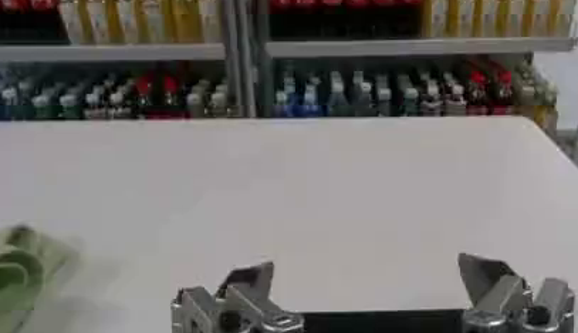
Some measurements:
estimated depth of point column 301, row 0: 1.28 meters
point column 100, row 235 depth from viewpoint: 0.44 meters
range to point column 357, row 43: 1.28 meters
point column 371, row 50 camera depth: 1.30 meters
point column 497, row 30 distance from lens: 1.27 meters
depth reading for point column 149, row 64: 1.56 meters
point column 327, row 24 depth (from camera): 1.32 meters
